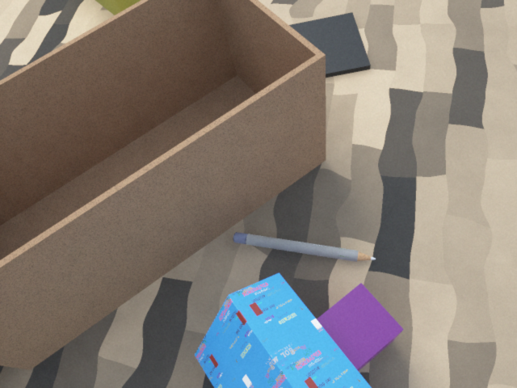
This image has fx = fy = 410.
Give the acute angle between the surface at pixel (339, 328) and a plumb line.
90 deg.
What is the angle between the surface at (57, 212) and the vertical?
90 deg.
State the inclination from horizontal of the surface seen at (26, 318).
90 deg.
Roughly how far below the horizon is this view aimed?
61 deg.
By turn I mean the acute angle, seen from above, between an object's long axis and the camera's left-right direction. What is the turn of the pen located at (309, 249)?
13 deg.
